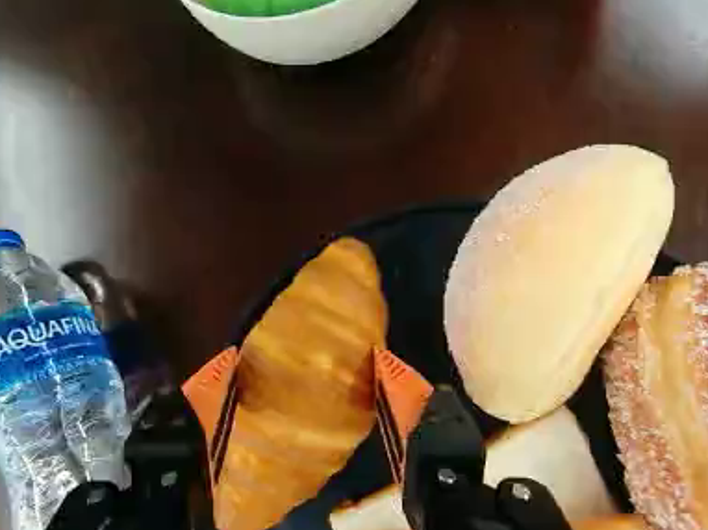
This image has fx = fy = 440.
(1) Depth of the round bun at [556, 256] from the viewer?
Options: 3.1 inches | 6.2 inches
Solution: 6.2 inches
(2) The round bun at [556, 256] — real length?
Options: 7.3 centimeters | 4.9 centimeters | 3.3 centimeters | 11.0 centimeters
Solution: 11.0 centimeters
